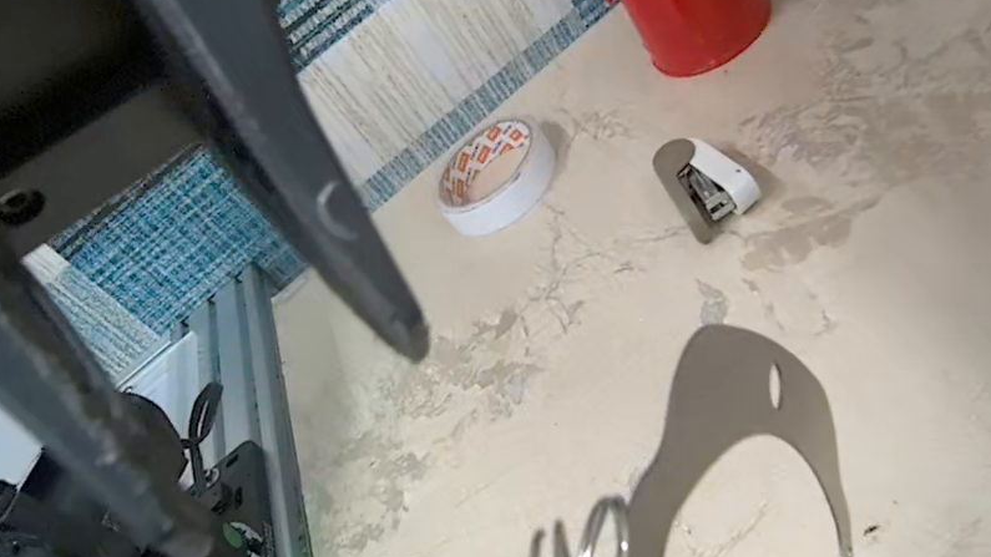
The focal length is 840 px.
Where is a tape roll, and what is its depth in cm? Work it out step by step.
Position in the image: (499, 173)
Opposite edges: (451, 223), (542, 132)
Size in pixels = √((542 - 451)² + (223 - 132)²) = 129 px
True size ≈ 8.7 cm
Distance = focal length · true size / size in pixels = 840 · 8.7 / 129 = 56.7 cm
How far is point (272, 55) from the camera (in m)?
0.132
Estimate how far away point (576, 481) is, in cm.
41.6
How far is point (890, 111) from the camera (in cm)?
46.1
